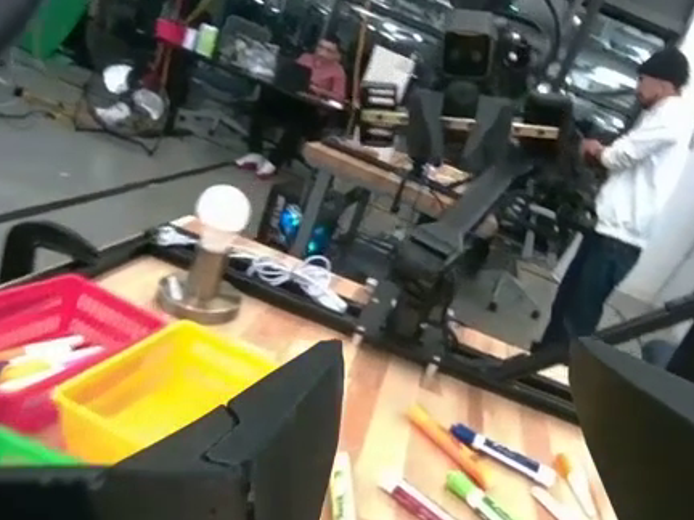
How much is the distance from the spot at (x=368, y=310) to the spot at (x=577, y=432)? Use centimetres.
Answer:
33.0
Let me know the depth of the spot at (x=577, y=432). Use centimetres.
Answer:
65.7
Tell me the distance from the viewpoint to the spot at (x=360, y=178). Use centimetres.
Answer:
197.9
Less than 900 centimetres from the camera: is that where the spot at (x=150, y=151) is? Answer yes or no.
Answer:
Yes
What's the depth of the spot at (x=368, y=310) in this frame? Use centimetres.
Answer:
74.4
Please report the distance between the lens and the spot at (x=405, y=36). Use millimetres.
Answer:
4409
